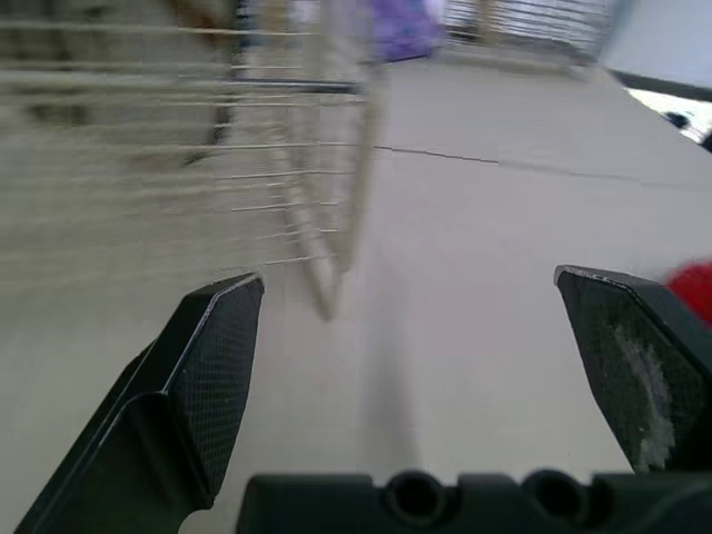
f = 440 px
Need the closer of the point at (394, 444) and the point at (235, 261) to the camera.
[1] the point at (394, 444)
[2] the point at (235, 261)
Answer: 1
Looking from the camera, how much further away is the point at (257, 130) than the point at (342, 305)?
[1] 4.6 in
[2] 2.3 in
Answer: 1
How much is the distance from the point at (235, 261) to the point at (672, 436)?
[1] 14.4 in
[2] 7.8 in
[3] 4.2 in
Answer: 2
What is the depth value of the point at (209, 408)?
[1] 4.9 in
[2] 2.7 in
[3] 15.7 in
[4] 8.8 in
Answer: 2
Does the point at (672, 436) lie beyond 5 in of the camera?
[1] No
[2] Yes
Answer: 1
